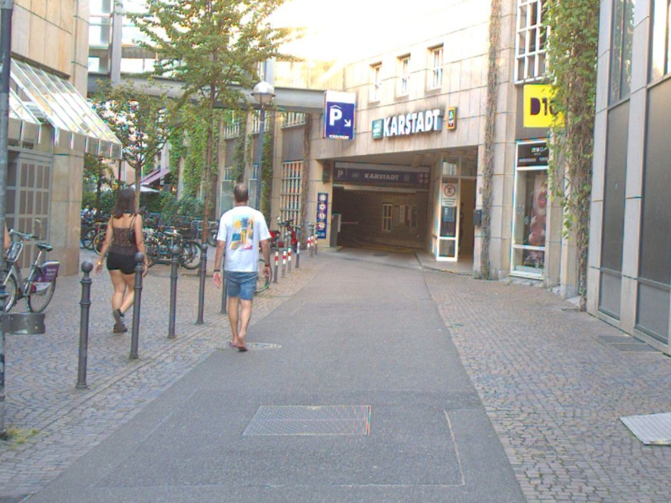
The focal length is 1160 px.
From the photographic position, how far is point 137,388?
10490 millimetres

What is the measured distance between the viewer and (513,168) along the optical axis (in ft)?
92.6

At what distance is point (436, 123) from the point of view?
3186cm

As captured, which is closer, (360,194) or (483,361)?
(483,361)

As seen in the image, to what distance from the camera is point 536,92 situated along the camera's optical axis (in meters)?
22.6

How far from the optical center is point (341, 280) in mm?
26860

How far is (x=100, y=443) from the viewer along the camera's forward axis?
8.06 m

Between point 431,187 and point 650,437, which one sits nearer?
point 650,437

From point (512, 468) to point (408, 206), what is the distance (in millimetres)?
40502

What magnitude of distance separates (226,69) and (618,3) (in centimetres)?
1191

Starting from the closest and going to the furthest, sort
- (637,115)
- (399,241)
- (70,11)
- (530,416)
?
(530,416) → (637,115) → (70,11) → (399,241)

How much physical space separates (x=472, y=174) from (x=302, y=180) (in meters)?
11.8

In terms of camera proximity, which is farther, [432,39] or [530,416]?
[432,39]

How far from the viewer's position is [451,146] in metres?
31.5

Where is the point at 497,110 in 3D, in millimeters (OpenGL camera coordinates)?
(4039, 3352, -28604)

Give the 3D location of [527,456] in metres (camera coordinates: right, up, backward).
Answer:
(1.22, -1.24, -7.35)

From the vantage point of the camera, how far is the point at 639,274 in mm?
14870

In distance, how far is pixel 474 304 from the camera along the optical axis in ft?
65.6

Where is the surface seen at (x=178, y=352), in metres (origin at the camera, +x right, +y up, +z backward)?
(-1.72, -1.06, -12.87)

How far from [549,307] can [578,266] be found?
126 inches

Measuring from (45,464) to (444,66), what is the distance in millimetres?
25677

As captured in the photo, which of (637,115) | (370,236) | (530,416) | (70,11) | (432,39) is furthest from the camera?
(370,236)

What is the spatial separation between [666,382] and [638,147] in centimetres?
529
